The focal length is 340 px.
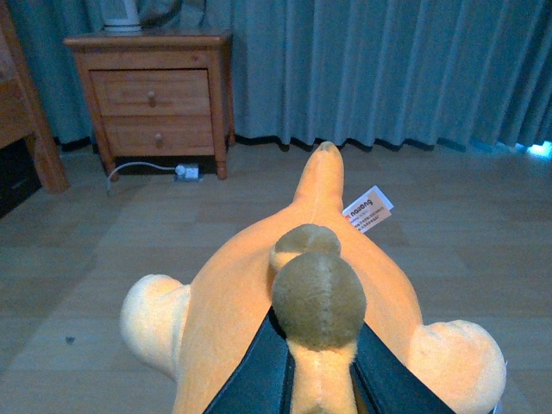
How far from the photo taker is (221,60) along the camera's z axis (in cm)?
120.1

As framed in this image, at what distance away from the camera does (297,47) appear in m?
1.410

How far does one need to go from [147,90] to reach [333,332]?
130.7 cm

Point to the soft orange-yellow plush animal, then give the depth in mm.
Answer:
(232, 302), 111 mm

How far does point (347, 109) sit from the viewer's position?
5.093 ft

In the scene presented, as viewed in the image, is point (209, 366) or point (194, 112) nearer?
point (209, 366)

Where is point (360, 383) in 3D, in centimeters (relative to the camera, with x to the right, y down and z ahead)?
(1.7, 3.4, 6.7)

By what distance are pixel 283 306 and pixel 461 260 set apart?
0.985 meters

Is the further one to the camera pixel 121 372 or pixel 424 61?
pixel 424 61

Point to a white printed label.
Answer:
[369, 209]

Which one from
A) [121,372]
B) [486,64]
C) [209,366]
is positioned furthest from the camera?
[486,64]

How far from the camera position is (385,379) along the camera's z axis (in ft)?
0.216

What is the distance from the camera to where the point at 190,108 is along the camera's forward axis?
4.076 ft

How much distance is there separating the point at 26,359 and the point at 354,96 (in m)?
1.454

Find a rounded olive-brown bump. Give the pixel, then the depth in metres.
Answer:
(319,298), 0.070 metres

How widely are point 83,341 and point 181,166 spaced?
791 millimetres

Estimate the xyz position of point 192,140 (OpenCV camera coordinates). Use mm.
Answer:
(-317, -268, 1308)

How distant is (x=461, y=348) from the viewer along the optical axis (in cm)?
14.5

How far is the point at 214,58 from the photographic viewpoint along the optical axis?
45.60 inches

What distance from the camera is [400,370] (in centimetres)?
6.8
